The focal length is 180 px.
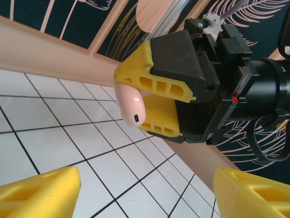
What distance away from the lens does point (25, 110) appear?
0.374 metres

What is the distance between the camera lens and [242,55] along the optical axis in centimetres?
12.6

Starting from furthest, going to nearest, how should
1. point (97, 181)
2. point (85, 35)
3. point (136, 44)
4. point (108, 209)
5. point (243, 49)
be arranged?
point (136, 44) → point (85, 35) → point (97, 181) → point (108, 209) → point (243, 49)

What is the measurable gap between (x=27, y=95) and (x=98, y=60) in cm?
32.8

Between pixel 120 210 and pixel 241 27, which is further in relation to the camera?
pixel 241 27

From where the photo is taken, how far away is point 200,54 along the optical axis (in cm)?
13.8

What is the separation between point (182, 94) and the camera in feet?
0.431

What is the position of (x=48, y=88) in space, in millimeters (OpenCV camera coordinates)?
(-264, -60, 490)

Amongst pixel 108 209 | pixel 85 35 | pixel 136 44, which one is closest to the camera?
pixel 108 209

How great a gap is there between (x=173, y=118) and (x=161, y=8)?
68.6cm

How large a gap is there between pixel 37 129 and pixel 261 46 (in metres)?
0.733

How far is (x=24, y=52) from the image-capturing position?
0.471 m

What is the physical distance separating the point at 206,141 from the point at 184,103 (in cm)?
4.9

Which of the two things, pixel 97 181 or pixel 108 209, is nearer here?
pixel 108 209

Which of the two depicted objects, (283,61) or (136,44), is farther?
(136,44)

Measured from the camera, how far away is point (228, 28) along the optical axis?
0.144 meters

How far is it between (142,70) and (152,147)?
20.10 inches

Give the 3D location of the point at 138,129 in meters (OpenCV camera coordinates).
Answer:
(-0.019, 0.071, 0.649)

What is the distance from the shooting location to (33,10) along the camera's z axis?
42.0 centimetres

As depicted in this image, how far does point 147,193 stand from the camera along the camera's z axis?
1.368 feet

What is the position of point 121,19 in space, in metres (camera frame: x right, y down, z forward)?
(-0.080, -0.314, 0.622)

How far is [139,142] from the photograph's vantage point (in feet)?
1.886

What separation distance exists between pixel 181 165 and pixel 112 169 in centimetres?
31.8
